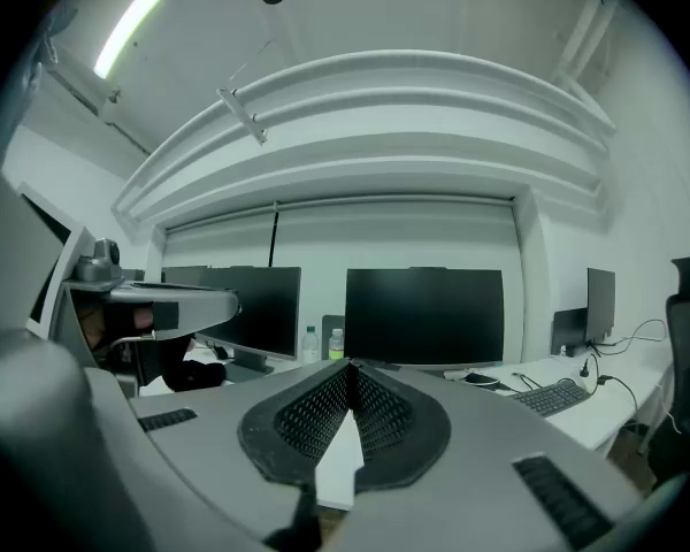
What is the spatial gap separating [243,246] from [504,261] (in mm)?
1858

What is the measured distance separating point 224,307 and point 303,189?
1.092 m

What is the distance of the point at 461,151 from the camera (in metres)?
0.813

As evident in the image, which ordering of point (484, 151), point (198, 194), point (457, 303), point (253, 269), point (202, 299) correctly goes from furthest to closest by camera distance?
point (198, 194) > point (484, 151) > point (253, 269) > point (457, 303) > point (202, 299)

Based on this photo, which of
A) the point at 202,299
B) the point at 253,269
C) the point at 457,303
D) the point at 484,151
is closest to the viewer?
the point at 202,299

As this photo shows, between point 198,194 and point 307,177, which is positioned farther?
point 198,194

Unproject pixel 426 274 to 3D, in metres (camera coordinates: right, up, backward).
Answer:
(0.256, 0.005, -0.517)

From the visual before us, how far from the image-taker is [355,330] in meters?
0.532

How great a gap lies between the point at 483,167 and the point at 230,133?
5.025ft

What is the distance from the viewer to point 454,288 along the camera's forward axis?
0.489 m

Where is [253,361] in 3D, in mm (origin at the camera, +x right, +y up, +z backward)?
(-376, -352, -631)

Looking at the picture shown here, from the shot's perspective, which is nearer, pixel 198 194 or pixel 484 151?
pixel 484 151

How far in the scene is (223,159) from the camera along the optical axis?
3.358 ft

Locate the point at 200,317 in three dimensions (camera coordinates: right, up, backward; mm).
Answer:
(-105, -31, -105)

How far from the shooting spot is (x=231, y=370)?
574 millimetres

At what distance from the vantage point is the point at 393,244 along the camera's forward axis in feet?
3.348

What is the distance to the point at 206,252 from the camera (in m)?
1.324

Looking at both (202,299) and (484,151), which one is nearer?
(202,299)

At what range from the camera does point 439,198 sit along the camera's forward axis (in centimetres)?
97.4

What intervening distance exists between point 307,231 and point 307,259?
19.1cm

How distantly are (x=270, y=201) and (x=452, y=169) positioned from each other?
48.07 inches

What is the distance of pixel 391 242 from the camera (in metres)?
1.025

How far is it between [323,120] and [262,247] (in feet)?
3.191
